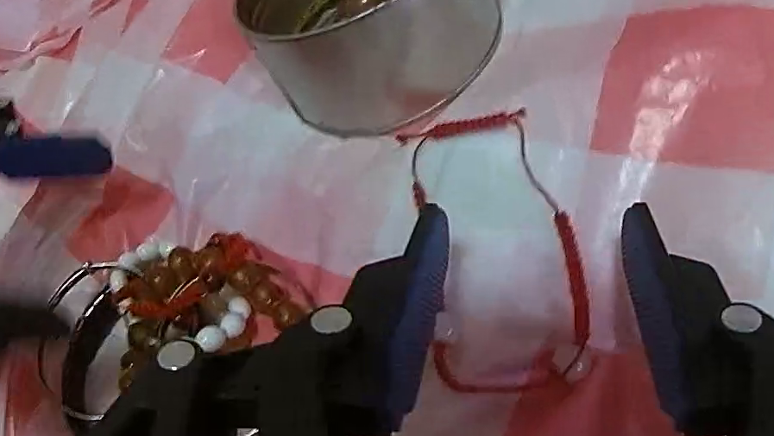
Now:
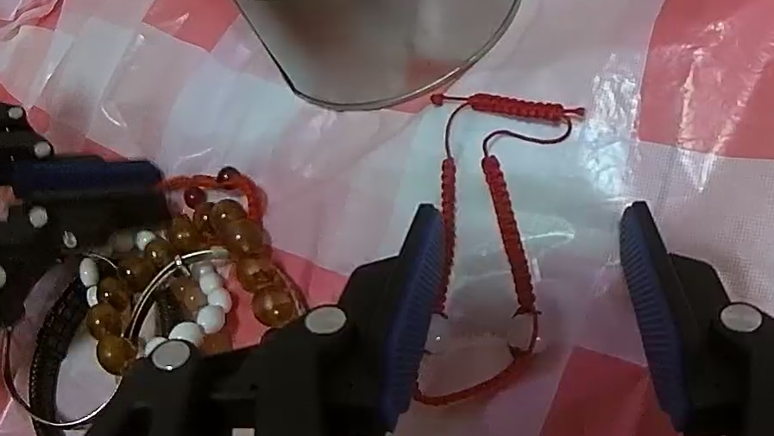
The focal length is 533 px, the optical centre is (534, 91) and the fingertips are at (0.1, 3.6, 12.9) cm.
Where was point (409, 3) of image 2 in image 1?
[402, 43]
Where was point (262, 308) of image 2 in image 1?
[278, 320]
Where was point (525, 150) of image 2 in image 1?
[504, 165]
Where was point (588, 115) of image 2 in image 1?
[555, 133]
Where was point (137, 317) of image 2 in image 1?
[166, 318]
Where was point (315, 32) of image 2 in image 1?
[320, 67]
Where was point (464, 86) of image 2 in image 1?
[452, 112]
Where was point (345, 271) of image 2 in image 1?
[350, 272]
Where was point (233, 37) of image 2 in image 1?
[246, 71]
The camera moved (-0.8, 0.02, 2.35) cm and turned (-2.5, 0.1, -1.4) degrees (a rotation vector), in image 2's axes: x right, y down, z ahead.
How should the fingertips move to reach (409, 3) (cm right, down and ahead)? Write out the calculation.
Same point in image 1: (402, 43)
Lens distortion: too large to triangulate
Depth by eye ≈ 14.2 cm
Right of the camera = (x - centre x) · depth / focal length = (409 - 534) · 14.2 / 533 = -3.3 cm
Down from the camera = (y - centre y) · depth / focal length = (3 - 91) · 14.2 / 533 = -2.3 cm
Offset = (right, down, depth) - fingertips = (-3.3, -2.3, 14.2) - (0.1, 3.6, 12.9) = (-3.4, -5.9, 1.3) cm
Is that point where the fingertips would close? no
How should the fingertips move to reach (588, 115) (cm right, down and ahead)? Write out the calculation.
Same point in image 1: (555, 133)
Lens distortion: small
Without the rotation = (555, 133) rotated by (2.5, -0.1, 1.4) degrees = (553, 110)
Shift in x = 553 - 588 = -35 px
Pixels from centre = 553 - 534 = 19 px
Depth = (focal length · move right - pixels from centre · move ahead) / shift = (533 · (-0.8) - 19 · 2.35) / (-35) = (-426.4 - 44.65) / (-35) = -471.05 / (-35) = 13.5 cm
Right of the camera = (x - centre x) · depth / focal length = (588 - 534) · 13.5 / 533 = 1.4 cm
Down from the camera = (y - centre y) · depth / focal length = (115 - 91) · 13.5 / 533 = 0.6 cm
Offset = (right, down, depth) - fingertips = (1.4, 0.6, 13.5) - (0.1, 3.6, 12.9) = (1.3, -3.0, 0.6) cm
Is that point where the fingertips would close? no
